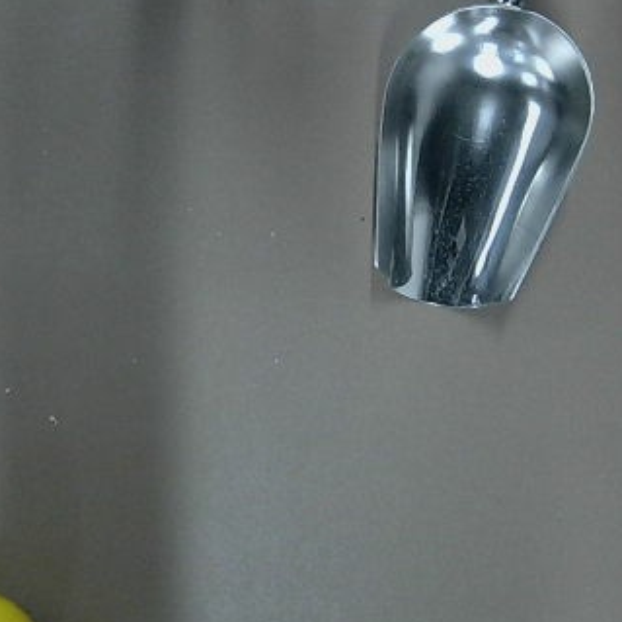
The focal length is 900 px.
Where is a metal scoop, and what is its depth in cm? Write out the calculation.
Position in the image: (486, 117)
Edges: (429, 27), (592, 92)
Apparent size = √((592 − 429)² + (92 − 27)²) = 175 px
Actual size ≈ 8.2 cm
Depth = focal length × actual size / apparent size = 900 × 8.2 / 175 = 42.2 cm
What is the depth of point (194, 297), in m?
0.46
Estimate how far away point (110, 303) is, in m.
0.45
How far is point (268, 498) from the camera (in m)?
0.45
